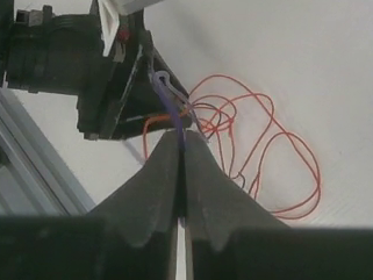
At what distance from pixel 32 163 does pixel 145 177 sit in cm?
44.6

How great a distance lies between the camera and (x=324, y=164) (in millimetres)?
455

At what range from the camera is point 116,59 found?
29.2cm

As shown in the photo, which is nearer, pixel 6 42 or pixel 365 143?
pixel 6 42

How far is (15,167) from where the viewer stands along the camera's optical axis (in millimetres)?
518

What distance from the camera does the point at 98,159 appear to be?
501mm

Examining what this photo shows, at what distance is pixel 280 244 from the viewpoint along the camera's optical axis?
0.034 metres

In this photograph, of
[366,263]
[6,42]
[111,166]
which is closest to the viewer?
[366,263]

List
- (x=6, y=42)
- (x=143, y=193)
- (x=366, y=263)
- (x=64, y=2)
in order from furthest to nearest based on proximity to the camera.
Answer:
1. (x=64, y=2)
2. (x=6, y=42)
3. (x=143, y=193)
4. (x=366, y=263)

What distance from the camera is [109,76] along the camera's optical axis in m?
0.304

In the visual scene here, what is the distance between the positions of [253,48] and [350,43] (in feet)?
0.328

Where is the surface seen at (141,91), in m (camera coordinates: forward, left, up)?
(0.333, 0.033, 0.036)

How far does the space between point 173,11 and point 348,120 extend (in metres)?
0.224

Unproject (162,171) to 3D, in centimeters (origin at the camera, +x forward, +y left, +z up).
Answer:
(10.7, 0.6, -0.7)

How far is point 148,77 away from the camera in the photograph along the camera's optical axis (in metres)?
0.320

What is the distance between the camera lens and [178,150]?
12.4 centimetres

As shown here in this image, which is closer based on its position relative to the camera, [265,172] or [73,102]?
[265,172]

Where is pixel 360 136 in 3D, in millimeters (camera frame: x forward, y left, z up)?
(451, -173, 4)

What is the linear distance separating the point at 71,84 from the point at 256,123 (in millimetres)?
222

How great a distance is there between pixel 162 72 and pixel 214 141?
0.122 meters

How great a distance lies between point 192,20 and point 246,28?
0.205ft

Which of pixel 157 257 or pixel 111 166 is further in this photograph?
pixel 111 166

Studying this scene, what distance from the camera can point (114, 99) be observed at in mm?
319
